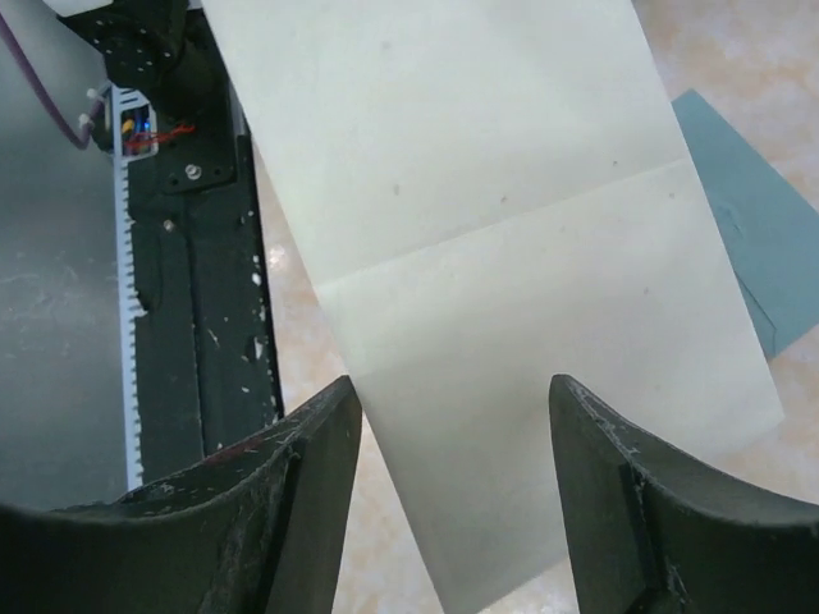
does the gripper's pointing line pass within 0.02 m of the sheet seen at <467, 133>
True or false?
Answer:
false
